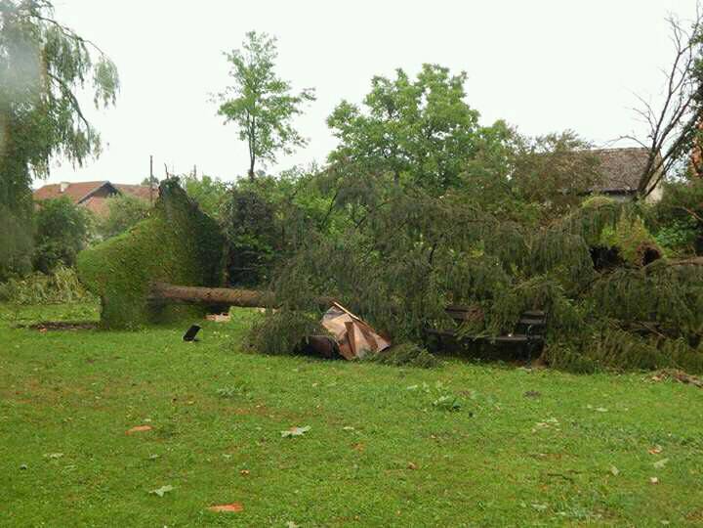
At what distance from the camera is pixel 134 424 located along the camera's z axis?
6.22m

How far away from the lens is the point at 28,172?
18781 millimetres

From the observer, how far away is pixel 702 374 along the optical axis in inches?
372

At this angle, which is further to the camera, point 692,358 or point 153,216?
point 153,216

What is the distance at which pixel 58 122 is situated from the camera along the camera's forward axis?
61.8ft

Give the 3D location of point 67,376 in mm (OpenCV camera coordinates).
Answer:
(-3532, 1404, 8508)

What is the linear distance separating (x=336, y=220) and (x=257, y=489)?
9.88 meters

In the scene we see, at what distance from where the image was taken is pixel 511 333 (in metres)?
10.4

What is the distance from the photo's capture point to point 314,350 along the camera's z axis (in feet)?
35.3

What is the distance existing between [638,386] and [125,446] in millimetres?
6150

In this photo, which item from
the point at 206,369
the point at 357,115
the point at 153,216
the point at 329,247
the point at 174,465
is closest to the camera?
the point at 174,465

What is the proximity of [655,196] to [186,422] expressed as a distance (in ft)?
105

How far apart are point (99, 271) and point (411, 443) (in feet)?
30.5

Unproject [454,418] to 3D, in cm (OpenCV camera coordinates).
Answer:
(98, 147, 651)

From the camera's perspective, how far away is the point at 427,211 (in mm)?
11242

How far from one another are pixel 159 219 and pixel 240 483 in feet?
36.4

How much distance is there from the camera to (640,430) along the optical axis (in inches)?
242

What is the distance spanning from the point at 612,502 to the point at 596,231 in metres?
7.08

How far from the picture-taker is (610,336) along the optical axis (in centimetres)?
988

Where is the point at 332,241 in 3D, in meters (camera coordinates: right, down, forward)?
(-0.32, -0.39, 11.64)

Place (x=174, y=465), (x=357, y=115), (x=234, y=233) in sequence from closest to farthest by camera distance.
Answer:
(x=174, y=465)
(x=234, y=233)
(x=357, y=115)

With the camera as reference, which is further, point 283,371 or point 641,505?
point 283,371

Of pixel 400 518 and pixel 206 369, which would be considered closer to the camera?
pixel 400 518
